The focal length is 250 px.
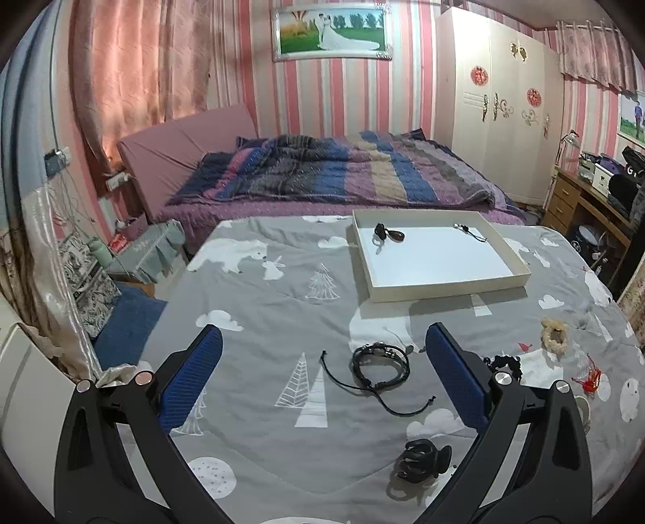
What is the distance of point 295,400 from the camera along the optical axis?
25.2cm

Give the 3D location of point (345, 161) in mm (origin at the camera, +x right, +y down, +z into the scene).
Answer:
(167, -683, 1686)

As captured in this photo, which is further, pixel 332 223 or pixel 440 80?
pixel 440 80

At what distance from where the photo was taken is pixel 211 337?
0.097 m

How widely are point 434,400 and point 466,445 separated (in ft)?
0.247

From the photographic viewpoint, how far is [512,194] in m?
2.275

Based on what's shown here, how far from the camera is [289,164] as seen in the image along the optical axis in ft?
5.483

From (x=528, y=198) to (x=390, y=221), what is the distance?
3013 millimetres

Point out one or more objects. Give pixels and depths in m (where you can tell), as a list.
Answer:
- shallow white tray (444,287): 0.355 m
- grey cloth (258,306): 0.368 m
- cream scrunchie (554,333)
- black cord bracelet (381,365)
- red knotted ornament (591,379)

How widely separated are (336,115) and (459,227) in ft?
8.567

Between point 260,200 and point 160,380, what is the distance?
132.2cm

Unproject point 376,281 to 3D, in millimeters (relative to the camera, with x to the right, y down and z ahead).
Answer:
(90, 41, 407)

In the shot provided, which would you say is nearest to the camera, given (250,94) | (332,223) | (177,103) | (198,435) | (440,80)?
(198,435)

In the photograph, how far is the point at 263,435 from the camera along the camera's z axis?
0.215m

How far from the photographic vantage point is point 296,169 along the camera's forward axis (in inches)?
62.09

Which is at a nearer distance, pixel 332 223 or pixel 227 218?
pixel 332 223

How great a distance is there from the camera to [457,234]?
0.514 m

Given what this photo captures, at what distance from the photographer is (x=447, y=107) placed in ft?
6.710
